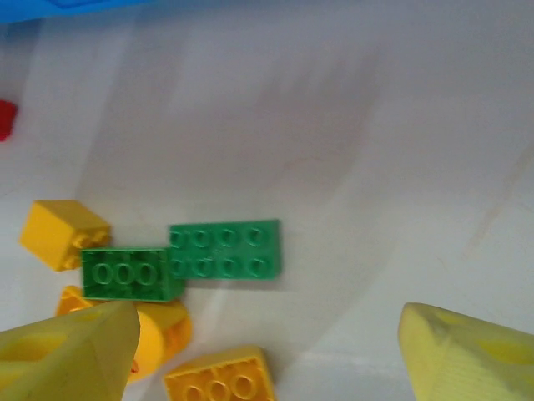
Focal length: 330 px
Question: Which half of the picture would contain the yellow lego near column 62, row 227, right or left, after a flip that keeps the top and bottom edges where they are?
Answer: right

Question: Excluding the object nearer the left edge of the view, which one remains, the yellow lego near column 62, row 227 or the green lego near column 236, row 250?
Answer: the green lego

